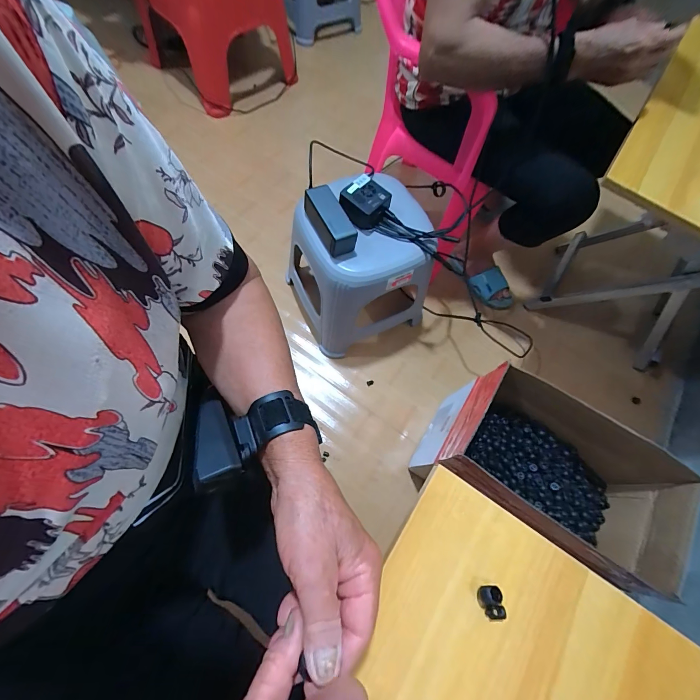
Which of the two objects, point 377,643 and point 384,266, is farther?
point 384,266

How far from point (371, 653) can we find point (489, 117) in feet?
2.368

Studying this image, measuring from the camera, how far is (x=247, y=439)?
26.1 centimetres

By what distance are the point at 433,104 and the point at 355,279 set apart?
1.239ft

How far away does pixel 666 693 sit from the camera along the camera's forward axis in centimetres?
27.0

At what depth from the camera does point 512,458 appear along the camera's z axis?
655 millimetres

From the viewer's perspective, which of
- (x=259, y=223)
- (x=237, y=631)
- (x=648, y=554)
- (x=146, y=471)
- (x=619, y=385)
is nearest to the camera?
(x=146, y=471)

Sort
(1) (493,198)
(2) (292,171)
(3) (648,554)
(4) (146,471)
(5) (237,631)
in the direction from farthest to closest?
(2) (292,171), (1) (493,198), (3) (648,554), (5) (237,631), (4) (146,471)

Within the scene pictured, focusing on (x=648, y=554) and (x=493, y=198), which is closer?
(x=648, y=554)

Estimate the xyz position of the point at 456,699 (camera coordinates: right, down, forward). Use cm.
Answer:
(8.2, 27.0, 25.8)

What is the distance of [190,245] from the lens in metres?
0.220

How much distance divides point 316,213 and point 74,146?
510 mm

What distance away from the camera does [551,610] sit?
285 millimetres

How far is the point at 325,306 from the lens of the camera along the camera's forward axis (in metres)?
0.735

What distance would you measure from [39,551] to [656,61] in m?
0.860

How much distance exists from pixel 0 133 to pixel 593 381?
3.598 feet

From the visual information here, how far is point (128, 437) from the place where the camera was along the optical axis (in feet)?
0.710

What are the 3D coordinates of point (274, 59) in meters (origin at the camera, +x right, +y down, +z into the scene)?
(-0.281, -1.076, 1.233)

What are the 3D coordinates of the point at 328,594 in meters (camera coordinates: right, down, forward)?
(-0.013, 0.149, 0.203)

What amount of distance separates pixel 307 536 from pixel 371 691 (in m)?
0.153

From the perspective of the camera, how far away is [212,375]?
29.9 cm

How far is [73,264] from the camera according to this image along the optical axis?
0.161m

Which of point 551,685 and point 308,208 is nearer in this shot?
point 551,685
